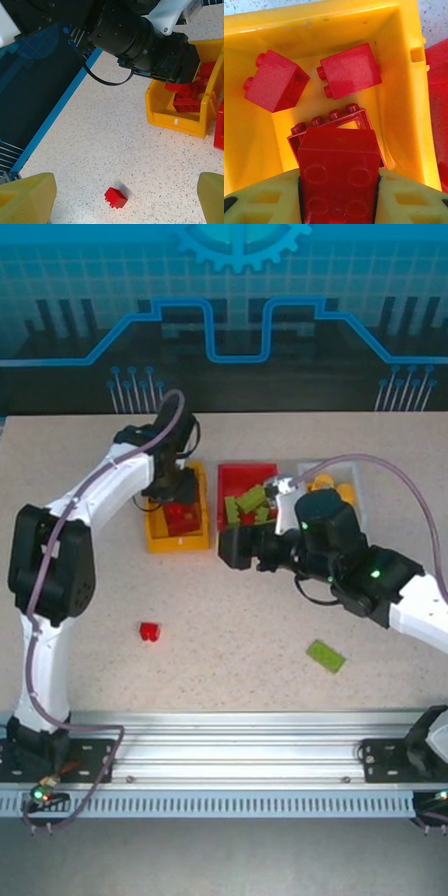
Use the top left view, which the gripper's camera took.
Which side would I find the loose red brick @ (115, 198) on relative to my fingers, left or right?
left

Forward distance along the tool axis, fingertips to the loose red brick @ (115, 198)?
16.6 centimeters

